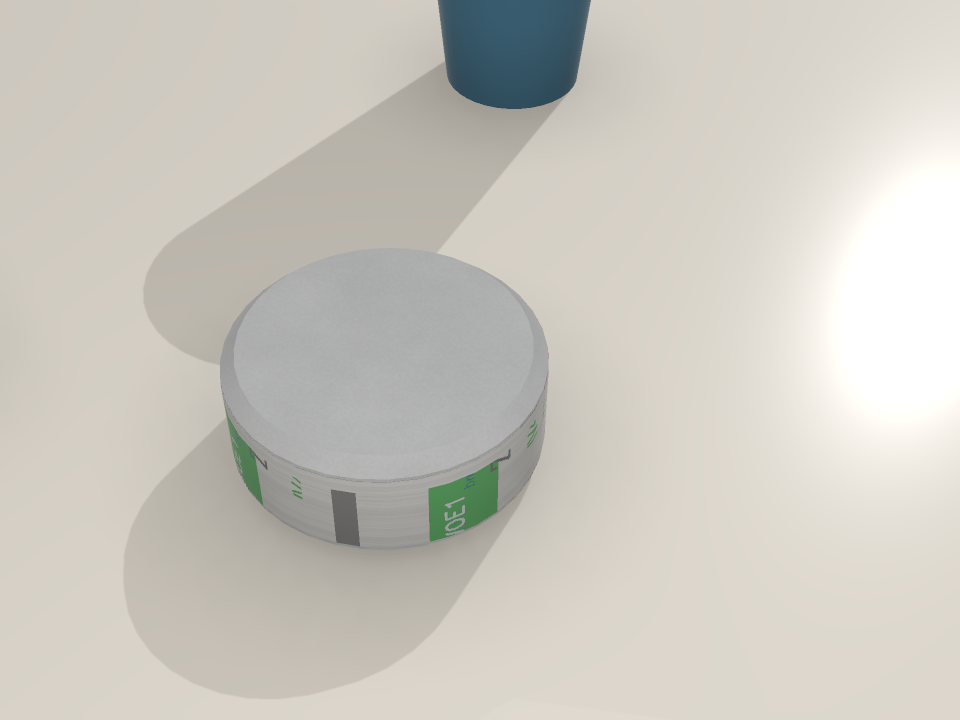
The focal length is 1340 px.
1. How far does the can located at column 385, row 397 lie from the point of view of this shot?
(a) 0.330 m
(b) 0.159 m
a
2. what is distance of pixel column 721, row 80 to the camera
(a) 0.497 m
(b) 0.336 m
a
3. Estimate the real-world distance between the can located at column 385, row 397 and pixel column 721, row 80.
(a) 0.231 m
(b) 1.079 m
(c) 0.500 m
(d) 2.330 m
a
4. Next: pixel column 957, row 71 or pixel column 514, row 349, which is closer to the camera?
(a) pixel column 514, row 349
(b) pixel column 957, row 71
a
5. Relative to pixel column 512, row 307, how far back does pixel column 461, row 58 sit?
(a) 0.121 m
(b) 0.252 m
a
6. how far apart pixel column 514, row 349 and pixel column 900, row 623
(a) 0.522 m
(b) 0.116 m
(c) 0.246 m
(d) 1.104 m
b
